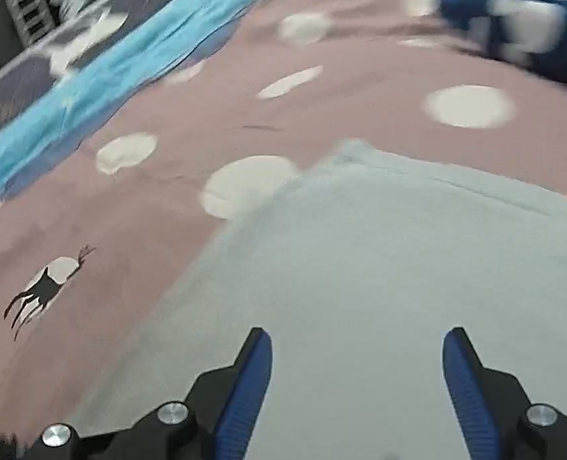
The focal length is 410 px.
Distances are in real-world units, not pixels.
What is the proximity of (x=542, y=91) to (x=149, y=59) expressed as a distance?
1.726ft

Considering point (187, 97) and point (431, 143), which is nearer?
point (431, 143)

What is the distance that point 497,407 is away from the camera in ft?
0.235

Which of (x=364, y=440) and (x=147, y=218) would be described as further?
(x=147, y=218)

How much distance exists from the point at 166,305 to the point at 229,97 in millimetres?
280

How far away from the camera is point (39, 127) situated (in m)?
0.465

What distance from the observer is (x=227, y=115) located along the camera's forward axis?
16.15 inches

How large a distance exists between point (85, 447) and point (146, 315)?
17.6 centimetres

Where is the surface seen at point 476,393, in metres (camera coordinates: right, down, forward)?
(0.042, 0.037, 0.079)

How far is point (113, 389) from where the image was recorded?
8.26 inches

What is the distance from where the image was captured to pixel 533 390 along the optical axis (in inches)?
5.97

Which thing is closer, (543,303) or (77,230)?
(543,303)

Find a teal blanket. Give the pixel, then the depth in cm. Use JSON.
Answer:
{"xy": [89, 75], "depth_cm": 54.3}

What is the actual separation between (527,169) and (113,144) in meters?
0.414

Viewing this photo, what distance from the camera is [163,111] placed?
0.457m

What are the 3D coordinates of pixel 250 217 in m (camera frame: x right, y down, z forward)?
(-0.022, -0.008, 0.267)

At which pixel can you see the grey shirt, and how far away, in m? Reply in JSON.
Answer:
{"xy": [489, 309], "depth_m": 0.185}

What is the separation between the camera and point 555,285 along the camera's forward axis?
182 millimetres

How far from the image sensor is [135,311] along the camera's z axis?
24.8 centimetres
